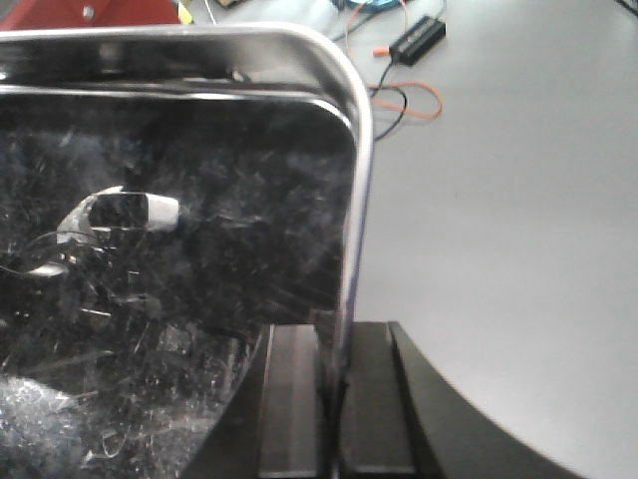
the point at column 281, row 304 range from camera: 194 mm.
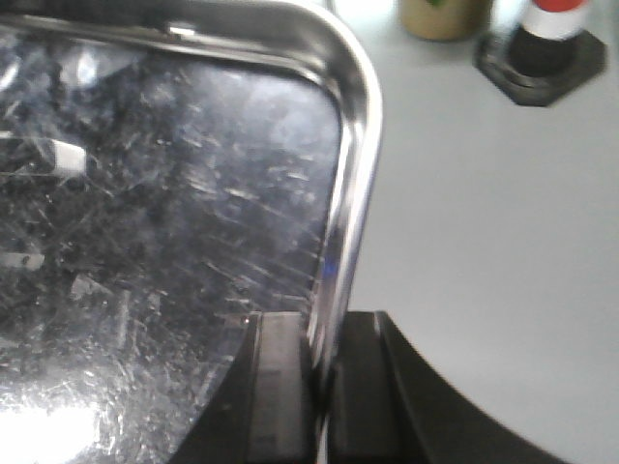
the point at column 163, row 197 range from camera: 168 mm.
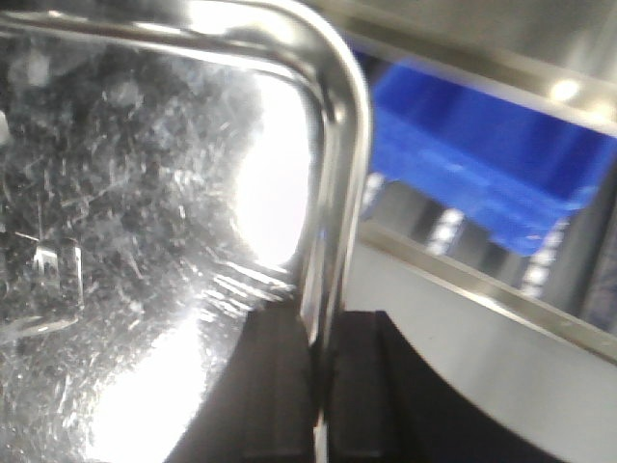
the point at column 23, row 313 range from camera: 163 mm.
